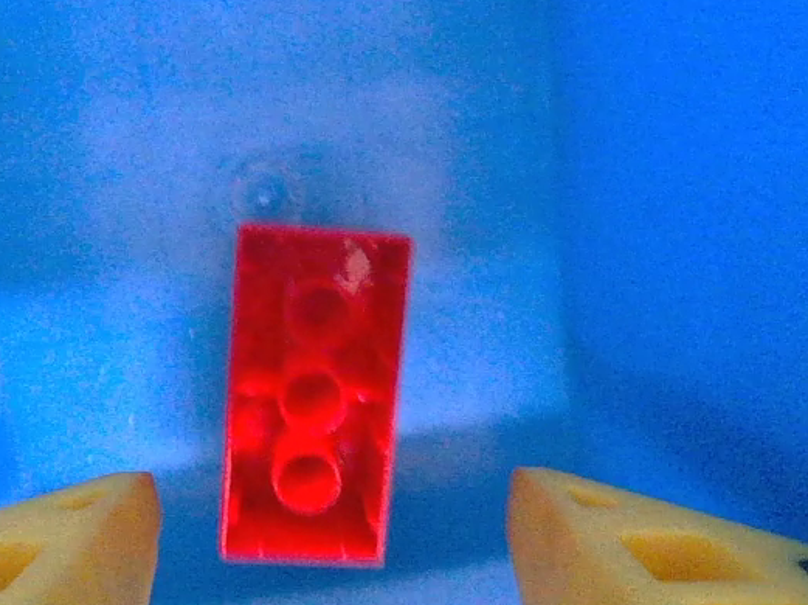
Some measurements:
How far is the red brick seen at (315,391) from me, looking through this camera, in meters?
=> 0.119 m.
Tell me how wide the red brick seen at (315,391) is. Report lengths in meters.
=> Looks like 0.033 m.
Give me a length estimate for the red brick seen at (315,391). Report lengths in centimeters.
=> 6.5 cm.
